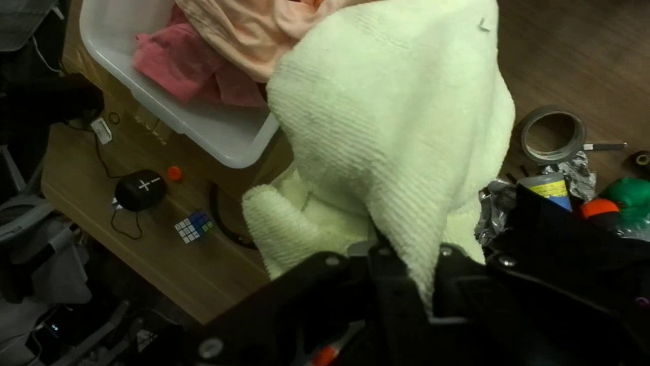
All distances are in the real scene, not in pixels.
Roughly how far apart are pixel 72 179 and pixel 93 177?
9.1cm

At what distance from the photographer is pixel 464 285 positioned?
10.1 centimetres

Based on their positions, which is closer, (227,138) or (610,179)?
(227,138)

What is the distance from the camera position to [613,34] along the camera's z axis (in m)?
0.557

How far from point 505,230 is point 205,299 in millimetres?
842

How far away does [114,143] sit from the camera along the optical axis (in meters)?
1.012

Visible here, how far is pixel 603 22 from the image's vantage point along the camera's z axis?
0.556 meters

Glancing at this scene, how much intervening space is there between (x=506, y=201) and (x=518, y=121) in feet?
0.470

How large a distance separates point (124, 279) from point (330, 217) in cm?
275.6

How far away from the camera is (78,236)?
5.581ft

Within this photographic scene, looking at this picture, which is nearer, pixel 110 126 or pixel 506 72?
pixel 506 72

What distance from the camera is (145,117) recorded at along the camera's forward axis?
57.7 cm

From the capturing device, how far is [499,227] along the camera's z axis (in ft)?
2.234

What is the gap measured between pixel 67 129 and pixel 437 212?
122.3 cm

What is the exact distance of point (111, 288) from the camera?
2545 mm

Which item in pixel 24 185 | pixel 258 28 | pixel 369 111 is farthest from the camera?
pixel 24 185

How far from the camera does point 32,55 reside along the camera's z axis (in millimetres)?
2146

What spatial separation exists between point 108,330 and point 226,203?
2204mm

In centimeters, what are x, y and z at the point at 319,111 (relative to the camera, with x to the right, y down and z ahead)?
(-0.3, -2.8, 14.3)

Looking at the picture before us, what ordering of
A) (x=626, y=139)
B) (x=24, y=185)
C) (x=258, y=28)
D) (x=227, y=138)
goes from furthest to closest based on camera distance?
(x=24, y=185), (x=626, y=139), (x=227, y=138), (x=258, y=28)

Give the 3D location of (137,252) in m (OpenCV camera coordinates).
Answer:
(-0.575, 0.207, 1.137)

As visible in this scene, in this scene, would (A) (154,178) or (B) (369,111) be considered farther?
(A) (154,178)

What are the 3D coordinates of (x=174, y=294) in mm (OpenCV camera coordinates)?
(-464, 334, 1142)
